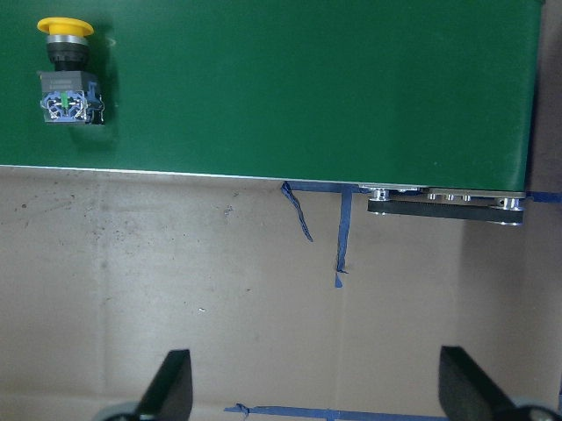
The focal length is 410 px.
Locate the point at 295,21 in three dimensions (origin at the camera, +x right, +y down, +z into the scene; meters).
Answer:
(0.010, -0.150, 0.324)

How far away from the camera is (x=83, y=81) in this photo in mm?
319

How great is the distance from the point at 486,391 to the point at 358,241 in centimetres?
30.0

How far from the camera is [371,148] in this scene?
1.089 feet

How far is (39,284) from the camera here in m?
0.43

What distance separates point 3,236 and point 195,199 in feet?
0.68

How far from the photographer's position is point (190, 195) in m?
0.41

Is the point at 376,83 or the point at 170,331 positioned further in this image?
the point at 170,331

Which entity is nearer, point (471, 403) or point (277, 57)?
point (471, 403)

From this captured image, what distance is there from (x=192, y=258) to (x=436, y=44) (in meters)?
0.30

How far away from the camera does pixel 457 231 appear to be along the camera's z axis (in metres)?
0.41

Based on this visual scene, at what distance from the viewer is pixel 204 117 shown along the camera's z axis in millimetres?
336

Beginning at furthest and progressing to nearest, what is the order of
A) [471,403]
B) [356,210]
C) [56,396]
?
[56,396] → [356,210] → [471,403]

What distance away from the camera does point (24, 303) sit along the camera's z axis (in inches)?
17.00

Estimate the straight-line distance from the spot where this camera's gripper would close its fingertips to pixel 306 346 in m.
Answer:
0.28

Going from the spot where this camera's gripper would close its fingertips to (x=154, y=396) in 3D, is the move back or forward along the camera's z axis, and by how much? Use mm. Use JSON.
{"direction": "back", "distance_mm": 46}

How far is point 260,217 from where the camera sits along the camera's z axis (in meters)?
0.41

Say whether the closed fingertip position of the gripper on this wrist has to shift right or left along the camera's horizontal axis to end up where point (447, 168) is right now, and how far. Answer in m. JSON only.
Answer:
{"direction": "right", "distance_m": 0.121}

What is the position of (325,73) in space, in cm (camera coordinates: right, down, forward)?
(3.4, -11.0, 32.8)

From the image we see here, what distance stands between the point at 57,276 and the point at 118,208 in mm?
100

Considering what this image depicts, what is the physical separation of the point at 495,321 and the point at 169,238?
0.34 meters

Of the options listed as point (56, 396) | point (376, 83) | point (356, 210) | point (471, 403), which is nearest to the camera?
point (471, 403)

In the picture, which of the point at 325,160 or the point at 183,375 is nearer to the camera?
the point at 183,375

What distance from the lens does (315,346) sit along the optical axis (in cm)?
42.4

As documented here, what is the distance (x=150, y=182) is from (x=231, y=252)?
10.8 centimetres

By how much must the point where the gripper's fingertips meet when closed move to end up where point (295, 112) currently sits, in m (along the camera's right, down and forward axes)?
(-0.001, -0.137, 0.172)

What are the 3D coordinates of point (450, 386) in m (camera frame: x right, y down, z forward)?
(0.056, 0.058, 0.135)
